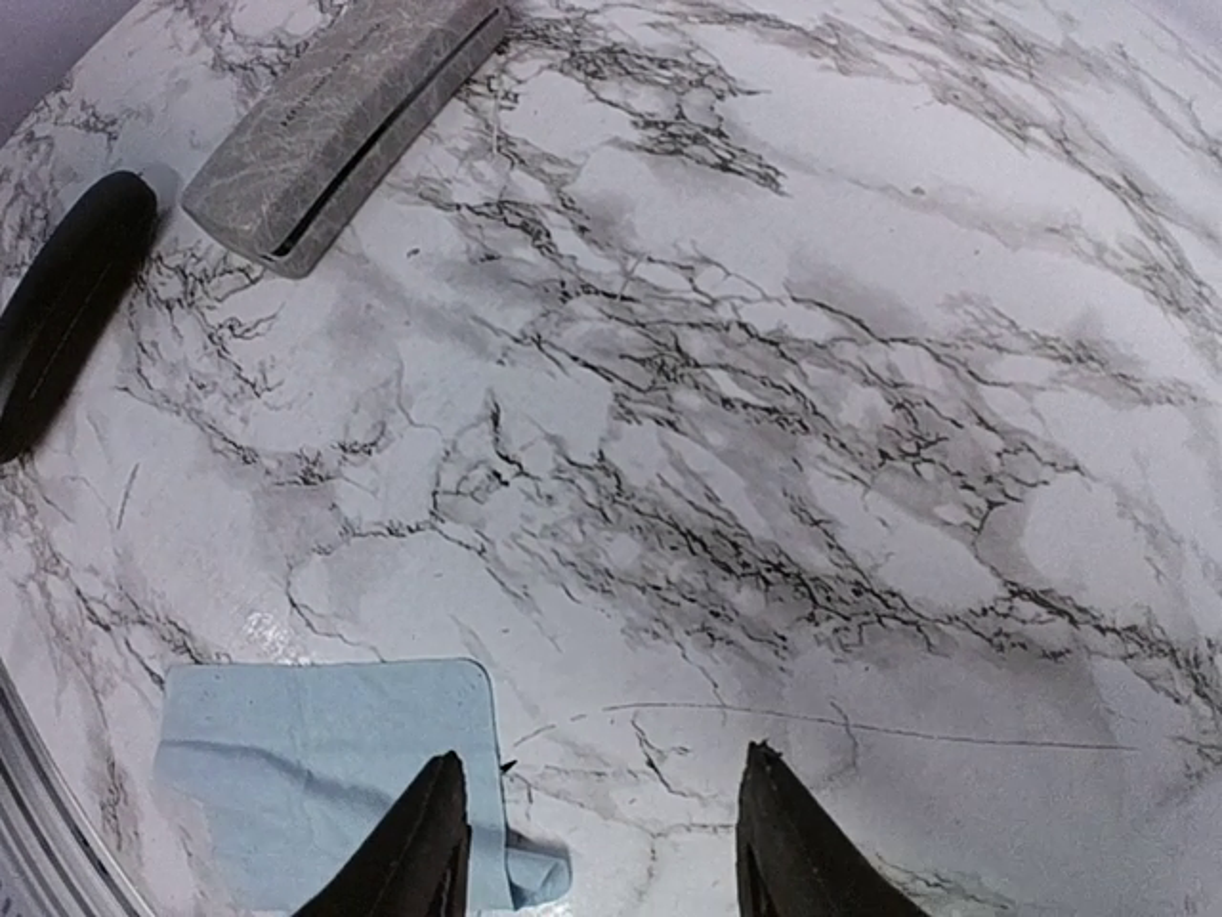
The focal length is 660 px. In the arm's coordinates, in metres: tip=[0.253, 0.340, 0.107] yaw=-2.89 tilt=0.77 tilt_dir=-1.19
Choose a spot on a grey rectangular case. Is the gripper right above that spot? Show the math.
Grey rectangular case: at (302, 161)
Where the gripper would land: (638, 723)
Gap right in the picture: about -0.117 m
Gap up in the picture: about 0.191 m
Picture right, in the arm's axes = (cos(yaw), sin(yaw)) = (cos(-2.89), sin(-2.89)) = (-0.969, -0.249)
Picture up, in the arm's axes = (-sin(yaw), cos(yaw)) = (0.249, -0.969)
Move = gap right * picture right + gap up * picture up = -0.117 * (-0.969, -0.249) + 0.191 * (0.249, -0.969) = (0.161, -0.156) m
New position = tip + move = (0.253, 0.340) + (0.161, -0.156) = (0.414, 0.184) m
Length of the move = sqrt(0.161^2 + (-0.156)^2) = 0.224 m
Lined up (within 0.02 m)? 0.224 >= 0.02, so no
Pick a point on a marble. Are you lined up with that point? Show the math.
Marble: at (749, 386)
Where the gripper would land: (638, 723)
Gap right in the picture: about 0.038 m
Gap up in the picture: about 0.105 m
Picture right, in the arm's axes = (cos(yaw), sin(yaw)) = (cos(-2.89), sin(-2.89)) = (-0.969, -0.249)
Picture up, in the arm's axes = (-sin(yaw), cos(yaw)) = (0.249, -0.969)
Move = gap right * picture right + gap up * picture up = 0.038 * (-0.969, -0.249) + 0.105 * (0.249, -0.969) = (-0.011, -0.111) m
New position = tip + move = (0.253, 0.340) + (-0.011, -0.111) = (0.242, 0.229) m
Length of the move = sqrt((-0.011)^2 + (-0.111)^2) = 0.112 m
Lined up (within 0.02 m)? 0.112 >= 0.02, so no
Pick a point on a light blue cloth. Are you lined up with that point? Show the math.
Light blue cloth: at (294, 755)
Where the gripper would land: (638, 723)
Gap right in the picture: about -0.116 m
Gap up in the picture: about -0.018 m
Picture right, in the arm's axes = (cos(yaw), sin(yaw)) = (cos(-2.89), sin(-2.89)) = (-0.969, -0.249)
Picture up, in the arm's axes = (-sin(yaw), cos(yaw)) = (0.249, -0.969)
Move = gap right * picture right + gap up * picture up = -0.116 * (-0.969, -0.249) + (-0.018) * (0.249, -0.969) = (0.108, 0.046) m
New position = tip + move = (0.253, 0.340) + (0.108, 0.046) = (0.361, 0.386) m
Length of the move = sqrt(0.108^2 + 0.046^2) = 0.117 m
Lined up (within 0.02 m)? 0.117 >= 0.02, so no
